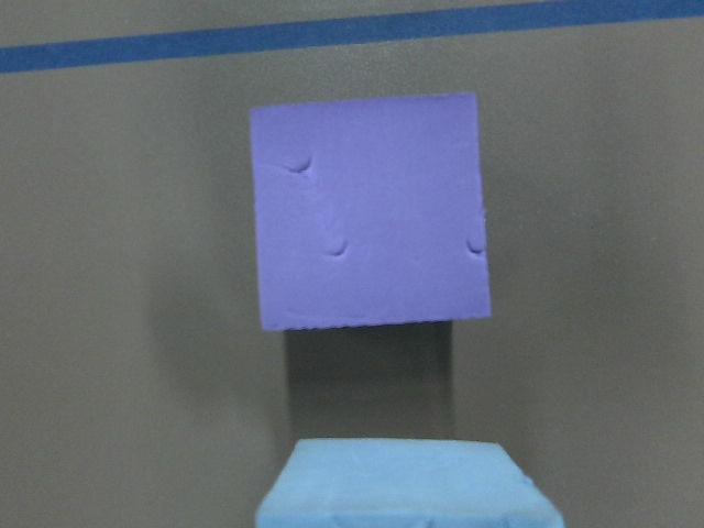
Tell me the distance between the camera and the surface at (480, 376). (Unit: cm) A rough figure will do. Don't use digits.
nineteen centimetres

Tell me the distance between the camera and the surface at (620, 64). (Unit: cm) A rough figure will do. Don't use digits.
nineteen centimetres

Depth to the surface at (548, 239), please. (Unit: cm) A rough figure will do. Don't use digits.
nineteen centimetres

The surface at (535, 103) — depth in cm? A rough figure will do. Don't use digits.
nineteen centimetres

From this vantage point, how far off is the surface at (510, 496) in cm? A rough figure will do. Don't use digits.
twelve centimetres

how far away is the surface at (145, 409) from the camera in this shot
(Unit: cm) A rough figure will do. Don't use digits.
twenty centimetres

Under 32 centimetres from the camera, the surface at (172, 402)? Return a boolean.
true

